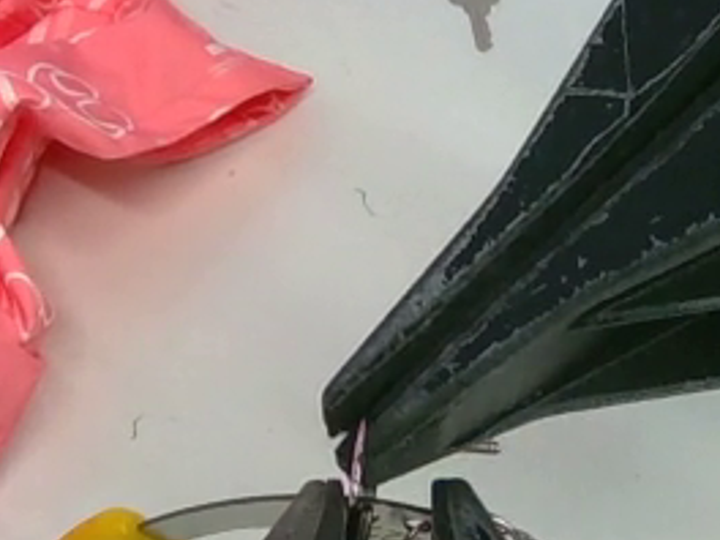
Q1. Which is closer to the camera if you compare pixel (364, 96) and pixel (320, 339)?
A1. Pixel (320, 339).

Q2. Pixel (339, 279) is how far from the camera?
A2. Approx. 42.2 centimeters.

Q3. Let me know the depth of pixel (587, 470).
A3. Approx. 36.9 centimeters.

Q4. Pixel (257, 358) is less than 60 centimeters from camera, true? Answer yes or no.
A4. Yes.

